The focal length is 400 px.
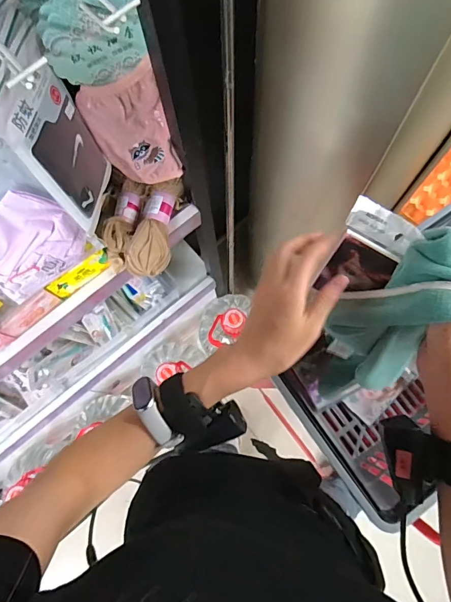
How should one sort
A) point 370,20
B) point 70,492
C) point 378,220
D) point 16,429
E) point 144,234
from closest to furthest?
point 70,492, point 378,220, point 370,20, point 144,234, point 16,429

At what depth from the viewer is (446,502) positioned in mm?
338

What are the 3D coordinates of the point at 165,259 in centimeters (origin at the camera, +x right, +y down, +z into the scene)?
(-9.7, -6.7, 65.7)

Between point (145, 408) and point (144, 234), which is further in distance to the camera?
point (144, 234)

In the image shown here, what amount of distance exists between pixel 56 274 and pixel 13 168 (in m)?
0.175

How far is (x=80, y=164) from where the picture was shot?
1.629ft

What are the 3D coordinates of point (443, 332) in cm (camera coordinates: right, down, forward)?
(17.8, 2.5, 33.0)

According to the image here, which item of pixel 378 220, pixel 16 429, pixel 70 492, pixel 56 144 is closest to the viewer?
pixel 70 492

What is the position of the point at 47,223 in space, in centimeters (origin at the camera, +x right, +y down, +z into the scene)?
(-22.3, -9.7, 50.4)

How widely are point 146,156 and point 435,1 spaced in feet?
1.329

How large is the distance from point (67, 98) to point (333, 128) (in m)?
0.410

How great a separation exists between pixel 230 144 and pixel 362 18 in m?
0.281

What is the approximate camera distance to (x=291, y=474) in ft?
1.388

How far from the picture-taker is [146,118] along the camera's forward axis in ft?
1.804

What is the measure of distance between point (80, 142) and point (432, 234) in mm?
408

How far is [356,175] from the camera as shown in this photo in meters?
0.714

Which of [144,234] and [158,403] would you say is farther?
[144,234]

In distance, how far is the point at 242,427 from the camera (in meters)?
0.394

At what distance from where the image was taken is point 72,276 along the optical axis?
2.082 feet

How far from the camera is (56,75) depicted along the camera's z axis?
17.85 inches

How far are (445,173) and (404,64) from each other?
615mm

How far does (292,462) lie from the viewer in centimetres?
44.5
